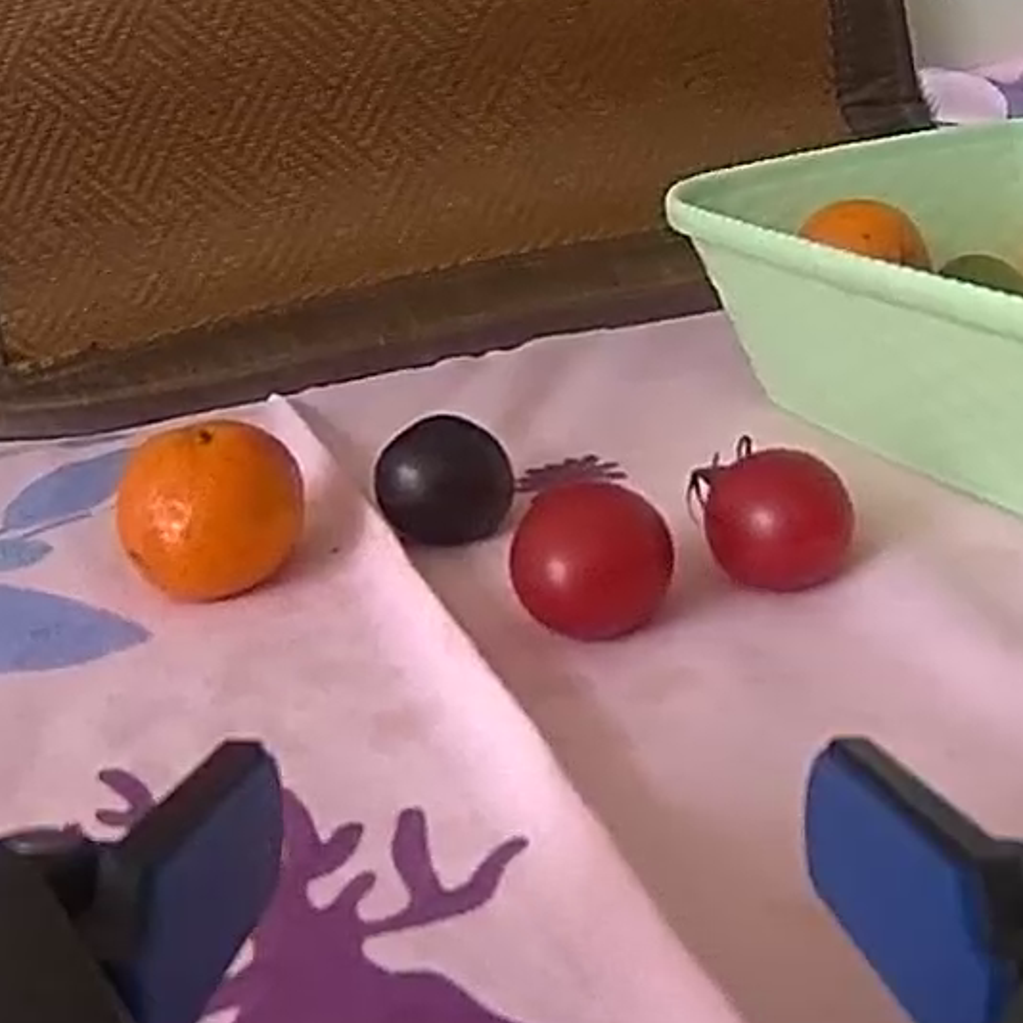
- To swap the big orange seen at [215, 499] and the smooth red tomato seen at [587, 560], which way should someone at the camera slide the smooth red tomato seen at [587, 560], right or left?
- left
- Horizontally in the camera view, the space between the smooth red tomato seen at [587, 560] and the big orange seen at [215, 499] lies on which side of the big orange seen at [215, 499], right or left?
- right
